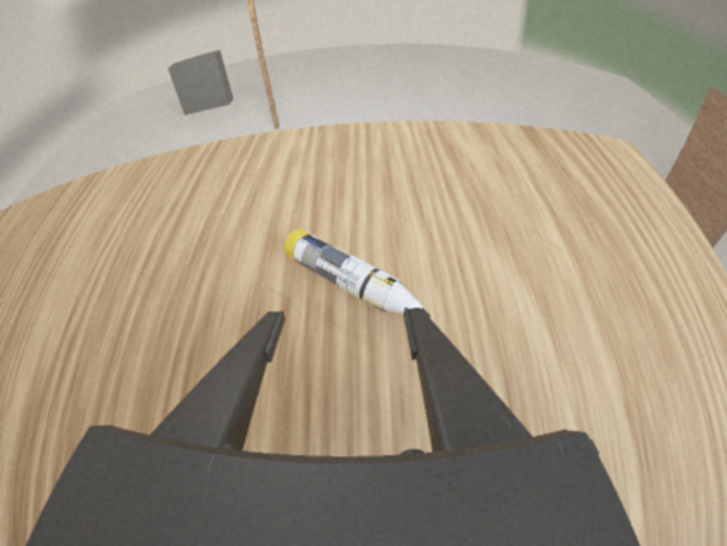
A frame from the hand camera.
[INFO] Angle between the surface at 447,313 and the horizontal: 0°
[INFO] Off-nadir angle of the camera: 37°
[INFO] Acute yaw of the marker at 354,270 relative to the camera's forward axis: 51°
